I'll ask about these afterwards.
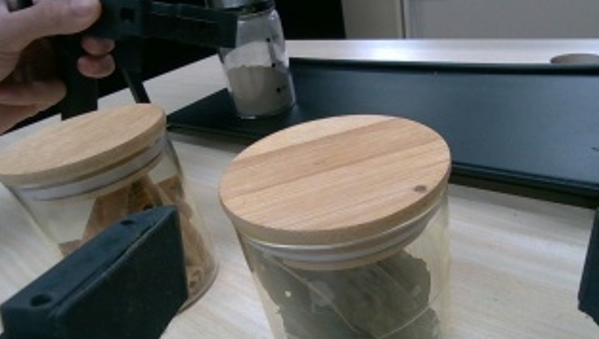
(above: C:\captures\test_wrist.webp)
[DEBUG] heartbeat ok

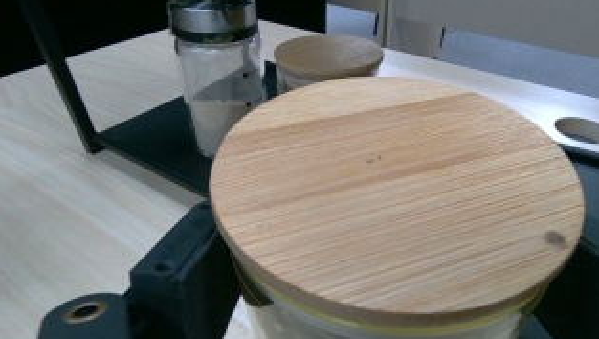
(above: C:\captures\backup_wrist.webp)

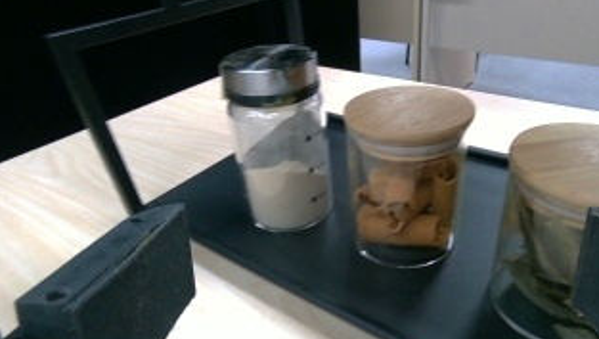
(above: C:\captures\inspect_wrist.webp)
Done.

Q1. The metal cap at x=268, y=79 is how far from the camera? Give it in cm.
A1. The camera is 25.4 centimeters from the metal cap at x=268, y=79.

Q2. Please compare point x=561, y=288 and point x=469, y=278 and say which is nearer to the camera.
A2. Point x=561, y=288 is in front.

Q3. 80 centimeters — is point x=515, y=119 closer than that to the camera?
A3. yes

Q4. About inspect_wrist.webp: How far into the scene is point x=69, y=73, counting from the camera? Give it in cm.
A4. It's 28.2 centimeters away.

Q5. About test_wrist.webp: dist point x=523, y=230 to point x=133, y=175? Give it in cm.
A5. Just about 19.7 centimeters.

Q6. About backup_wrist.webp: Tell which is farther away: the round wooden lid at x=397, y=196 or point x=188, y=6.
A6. That's point x=188, y=6.

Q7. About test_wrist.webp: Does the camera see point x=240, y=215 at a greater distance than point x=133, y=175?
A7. no

